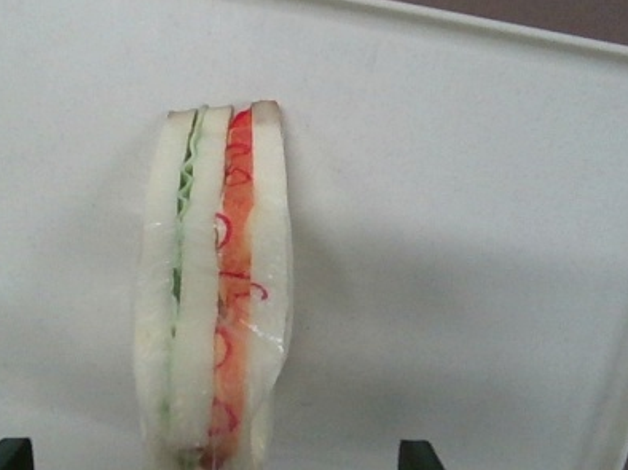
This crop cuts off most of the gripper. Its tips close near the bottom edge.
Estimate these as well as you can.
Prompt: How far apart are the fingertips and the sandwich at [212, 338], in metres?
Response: 0.038 metres.

